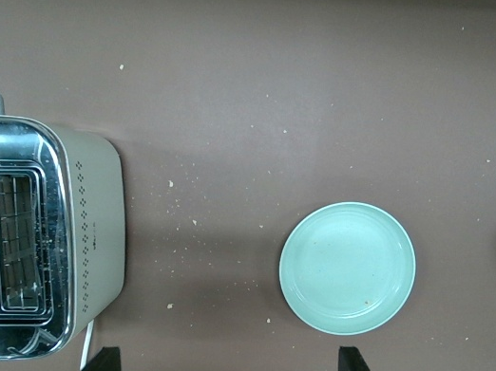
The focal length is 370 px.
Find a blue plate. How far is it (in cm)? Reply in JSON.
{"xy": [347, 258], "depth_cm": 55.1}
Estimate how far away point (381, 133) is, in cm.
53.3
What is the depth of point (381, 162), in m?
0.538
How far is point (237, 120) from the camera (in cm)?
52.9
